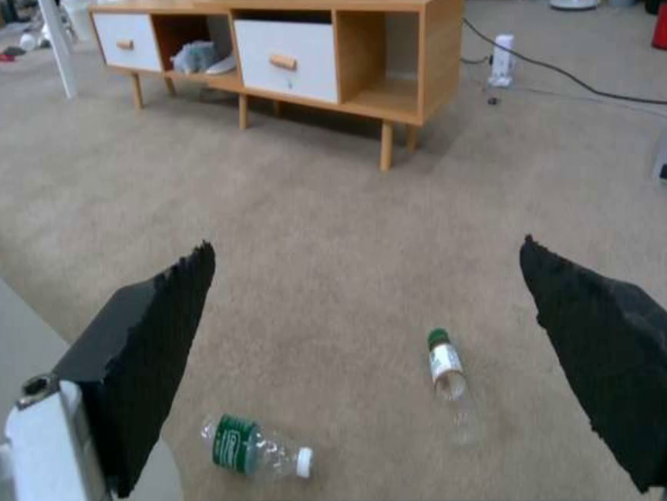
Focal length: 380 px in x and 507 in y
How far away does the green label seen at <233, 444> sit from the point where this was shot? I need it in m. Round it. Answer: Somewhere near 0.56 m.
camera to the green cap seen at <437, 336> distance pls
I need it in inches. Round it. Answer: Depth: 27 in.
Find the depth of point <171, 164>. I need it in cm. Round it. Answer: Close to 145 cm.
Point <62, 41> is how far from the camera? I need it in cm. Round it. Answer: The camera is 218 cm from point <62, 41>.
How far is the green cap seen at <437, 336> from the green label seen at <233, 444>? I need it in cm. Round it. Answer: Somewhere around 37 cm.
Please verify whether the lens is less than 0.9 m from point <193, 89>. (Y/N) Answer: N.
